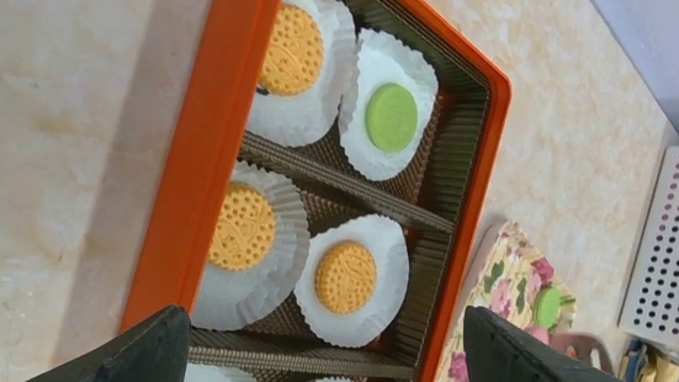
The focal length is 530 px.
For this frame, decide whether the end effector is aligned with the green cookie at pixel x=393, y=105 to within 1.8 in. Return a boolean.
False
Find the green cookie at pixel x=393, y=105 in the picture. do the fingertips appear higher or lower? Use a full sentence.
In the picture, the fingertips appear lower than the green cookie at pixel x=393, y=105.
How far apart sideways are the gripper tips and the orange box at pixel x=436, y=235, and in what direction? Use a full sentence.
Measured sideways from the fingers, the position of the orange box at pixel x=436, y=235 is 3.1 in to the right.
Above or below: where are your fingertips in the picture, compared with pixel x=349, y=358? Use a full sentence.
The fingertips appear above pixel x=349, y=358 in the picture.
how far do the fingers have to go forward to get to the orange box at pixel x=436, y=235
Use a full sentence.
Along where the gripper points, the separation between its tips and the orange box at pixel x=436, y=235 is 6.7 in.
